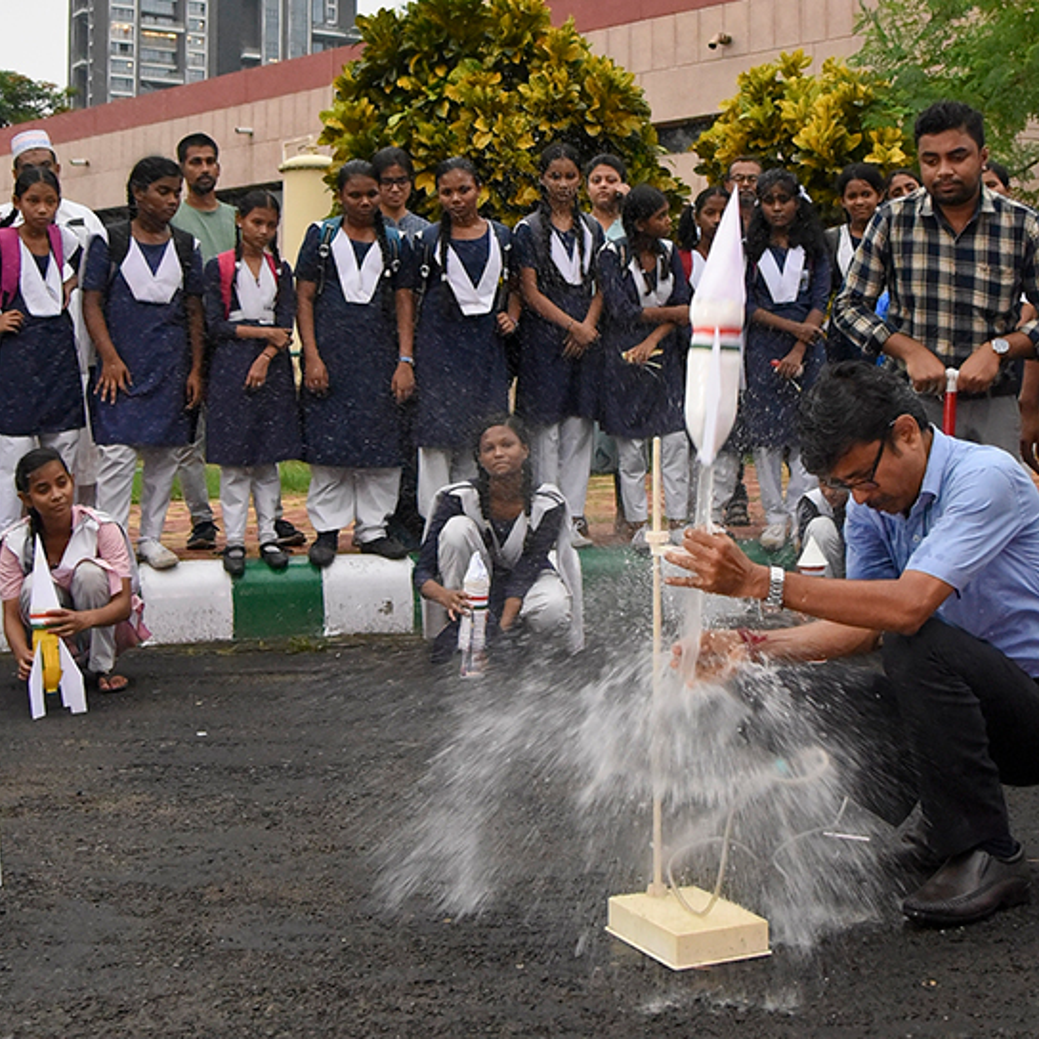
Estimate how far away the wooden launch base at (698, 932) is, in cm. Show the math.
Opposite edges: (607, 922), (770, 945)
True size ≈ 35.2 cm
Apparent size = √((770 - 607)² + (945 - 922)²) = 165 px
Focal length ≈ 1600 px
Distance from the camera = focal length × true size / apparent size = 1600 × 35.2 / 165 = 341.3 cm
